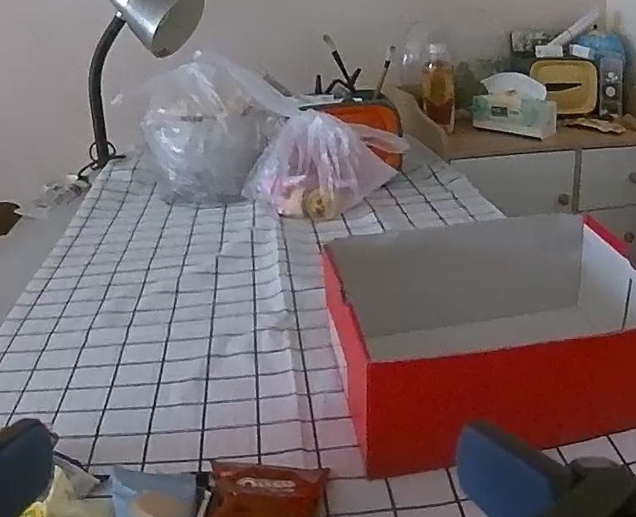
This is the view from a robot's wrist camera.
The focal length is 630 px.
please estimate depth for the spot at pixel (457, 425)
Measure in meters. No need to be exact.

0.43

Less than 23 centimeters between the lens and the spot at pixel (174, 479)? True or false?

false

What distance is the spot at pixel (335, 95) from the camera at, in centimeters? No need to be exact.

105

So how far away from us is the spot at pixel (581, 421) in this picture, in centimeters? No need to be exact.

45

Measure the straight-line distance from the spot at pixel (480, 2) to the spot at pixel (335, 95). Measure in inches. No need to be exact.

23

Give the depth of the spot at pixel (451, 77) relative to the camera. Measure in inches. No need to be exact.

48

